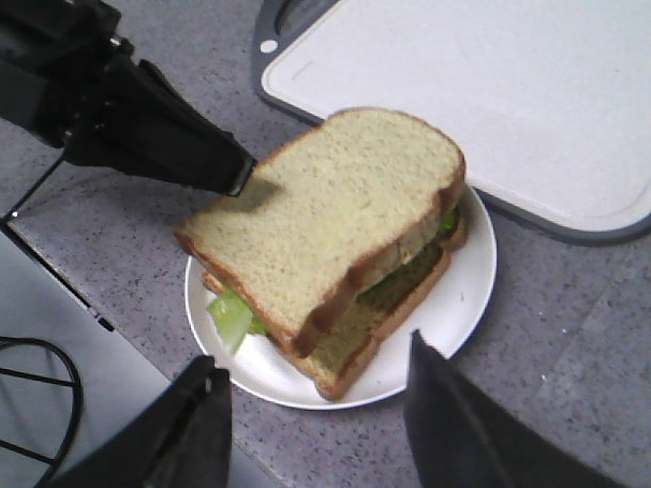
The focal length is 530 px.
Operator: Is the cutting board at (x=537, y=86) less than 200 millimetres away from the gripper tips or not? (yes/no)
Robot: No
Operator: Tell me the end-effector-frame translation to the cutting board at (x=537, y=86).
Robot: 155 millimetres right, 45 millimetres up, 282 millimetres forward
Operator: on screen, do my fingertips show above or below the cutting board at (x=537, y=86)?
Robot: Below
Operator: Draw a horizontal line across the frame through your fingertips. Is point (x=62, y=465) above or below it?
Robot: Below
